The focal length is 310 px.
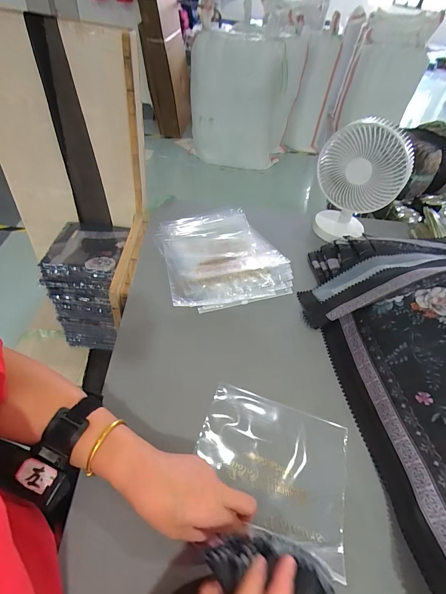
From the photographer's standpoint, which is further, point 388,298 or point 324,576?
point 388,298

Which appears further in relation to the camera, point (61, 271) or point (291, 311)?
point (61, 271)

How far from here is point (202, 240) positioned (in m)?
0.709

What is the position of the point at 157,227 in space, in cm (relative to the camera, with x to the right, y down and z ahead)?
(-15.4, -16.2, 73.1)

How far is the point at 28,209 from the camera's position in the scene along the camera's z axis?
786 millimetres

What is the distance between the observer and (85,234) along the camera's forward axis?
0.787 metres

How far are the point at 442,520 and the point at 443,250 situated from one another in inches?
20.41

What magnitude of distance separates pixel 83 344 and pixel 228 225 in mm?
534

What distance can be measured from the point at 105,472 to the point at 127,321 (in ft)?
0.913

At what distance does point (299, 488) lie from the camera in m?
0.407

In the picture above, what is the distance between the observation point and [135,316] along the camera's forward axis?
22.16 inches

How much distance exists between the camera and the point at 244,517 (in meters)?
0.340

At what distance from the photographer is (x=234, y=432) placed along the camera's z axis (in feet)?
1.463

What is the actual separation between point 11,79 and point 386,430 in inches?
33.56

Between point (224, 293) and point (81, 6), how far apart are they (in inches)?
62.46

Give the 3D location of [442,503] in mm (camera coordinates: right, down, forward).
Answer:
(251, 236, 357)

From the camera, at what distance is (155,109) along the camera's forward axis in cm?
230.7

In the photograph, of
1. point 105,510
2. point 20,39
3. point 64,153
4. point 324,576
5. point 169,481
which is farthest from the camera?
point 64,153

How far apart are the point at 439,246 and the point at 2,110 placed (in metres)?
0.939

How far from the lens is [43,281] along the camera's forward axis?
71.2cm

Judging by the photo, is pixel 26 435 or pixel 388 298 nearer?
pixel 26 435

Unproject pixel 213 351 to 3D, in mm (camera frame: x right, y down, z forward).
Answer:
(-15, 91, 519)

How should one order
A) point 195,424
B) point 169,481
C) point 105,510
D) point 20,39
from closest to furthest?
1. point 169,481
2. point 105,510
3. point 195,424
4. point 20,39
